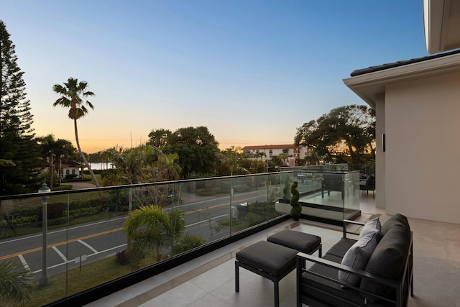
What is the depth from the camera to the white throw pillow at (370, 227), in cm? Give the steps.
Opposite edges: (359, 232), (381, 226)
Physical size across the line of sight ≈ 21.0 cm
Size in the image = √((381 − 359)² + (232 − 226)²) = 23 px
Focal length ≈ 220 px
Distance from the camera = focal length × physical size ÷ size in the image = 220 × 21.0 ÷ 23 = 200.9 cm
